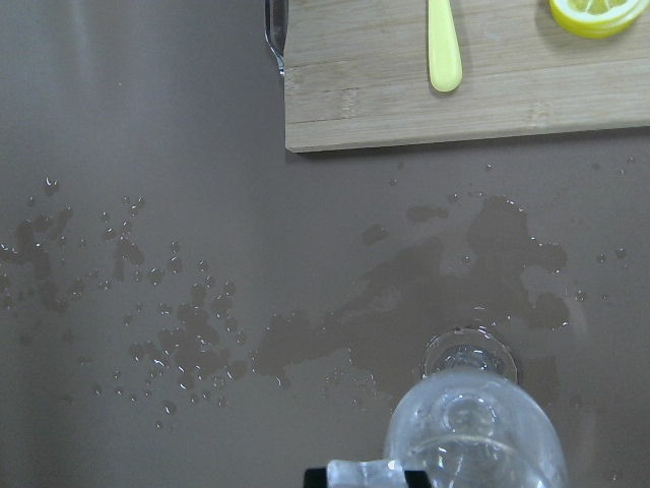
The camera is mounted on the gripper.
Input: Quick one: depth of the surface at [395, 307] (meters)? Round it.
Output: 0.37
Input: between the surface at [603, 323] and the surface at [99, 307] which is further from camera
Output: surface at [99, 307]
Input: Depth check: which is nearer the camera, the surface at [602, 449] or the surface at [206, 125]?
Output: surface at [602, 449]
Input: how far is the surface at [603, 323] from the surface at [206, 125] in real life
In meters, please. Round it.
Output: 0.35
Input: How much distance separates the camera from the surface at [107, 164] (meters)? Round it.
Output: 0.45
Input: is the surface at [249, 412] closer than 0.2 m to the camera
Output: no
Input: The surface at [99, 307] from the surface at [602, 449], distance (meters)? Round it.
Output: 0.43
